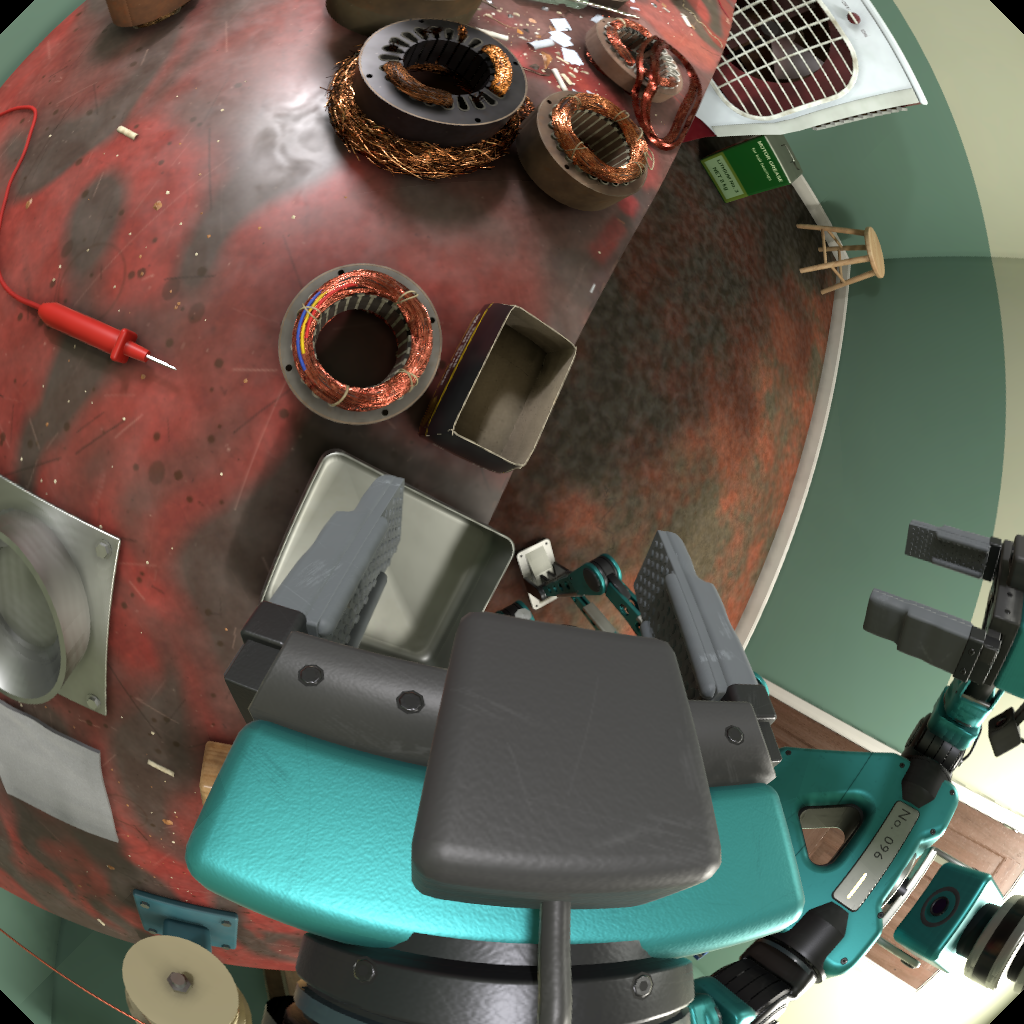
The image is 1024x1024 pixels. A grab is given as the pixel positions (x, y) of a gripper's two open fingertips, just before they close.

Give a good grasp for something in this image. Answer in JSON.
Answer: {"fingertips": [[310, 271], [356, 323]]}

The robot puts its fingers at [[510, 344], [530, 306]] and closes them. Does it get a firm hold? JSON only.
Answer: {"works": true}

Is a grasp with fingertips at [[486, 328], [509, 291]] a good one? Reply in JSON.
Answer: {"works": false, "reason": "finger_hits_object"}

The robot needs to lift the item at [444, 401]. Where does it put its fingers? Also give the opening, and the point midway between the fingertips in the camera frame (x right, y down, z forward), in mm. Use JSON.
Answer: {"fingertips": [[461, 467], [475, 438]], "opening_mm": 23, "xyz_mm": [-30, -41, 292]}

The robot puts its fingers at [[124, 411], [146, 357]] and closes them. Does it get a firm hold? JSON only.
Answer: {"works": false, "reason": "finger_hits_object"}

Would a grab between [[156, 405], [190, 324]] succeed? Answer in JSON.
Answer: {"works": false, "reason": "off_balance"}

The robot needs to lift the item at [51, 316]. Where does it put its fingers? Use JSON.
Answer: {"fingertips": [[93, 363], [115, 310]]}

